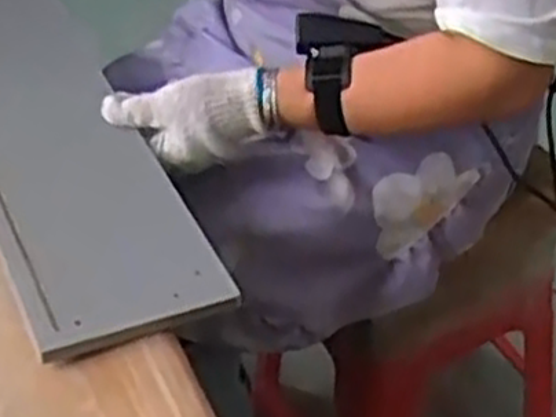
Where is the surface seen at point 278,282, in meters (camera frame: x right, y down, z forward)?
(0.001, 0.065, 0.876)

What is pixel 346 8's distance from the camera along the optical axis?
81.6 centimetres

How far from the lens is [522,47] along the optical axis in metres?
0.71

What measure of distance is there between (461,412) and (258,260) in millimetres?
992

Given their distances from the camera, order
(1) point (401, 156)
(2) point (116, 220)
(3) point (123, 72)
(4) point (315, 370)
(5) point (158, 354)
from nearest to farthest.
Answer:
(5) point (158, 354) → (2) point (116, 220) → (1) point (401, 156) → (3) point (123, 72) → (4) point (315, 370)

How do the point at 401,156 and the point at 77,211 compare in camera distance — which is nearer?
the point at 77,211

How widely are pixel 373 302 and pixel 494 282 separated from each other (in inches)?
10.46

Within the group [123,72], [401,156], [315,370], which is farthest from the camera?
[315,370]

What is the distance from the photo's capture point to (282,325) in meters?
0.89

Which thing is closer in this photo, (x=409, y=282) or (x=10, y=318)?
(x=10, y=318)

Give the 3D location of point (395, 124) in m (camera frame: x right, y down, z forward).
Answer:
(0.101, -0.072, 0.842)

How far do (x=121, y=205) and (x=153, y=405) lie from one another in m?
0.18

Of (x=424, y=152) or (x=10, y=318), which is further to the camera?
(x=424, y=152)

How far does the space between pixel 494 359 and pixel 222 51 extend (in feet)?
3.10

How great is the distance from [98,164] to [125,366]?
0.661 feet

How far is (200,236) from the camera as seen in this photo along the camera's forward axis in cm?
71.3

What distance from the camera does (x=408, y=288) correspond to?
3.034ft

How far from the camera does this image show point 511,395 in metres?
1.72

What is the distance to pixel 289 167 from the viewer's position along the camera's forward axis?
0.87 m

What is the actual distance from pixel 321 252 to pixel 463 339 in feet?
1.42

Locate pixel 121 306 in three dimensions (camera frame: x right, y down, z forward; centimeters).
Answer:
(-10.5, 6.6, 68.8)

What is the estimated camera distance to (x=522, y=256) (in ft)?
3.61

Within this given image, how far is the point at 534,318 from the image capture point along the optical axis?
4.111 ft
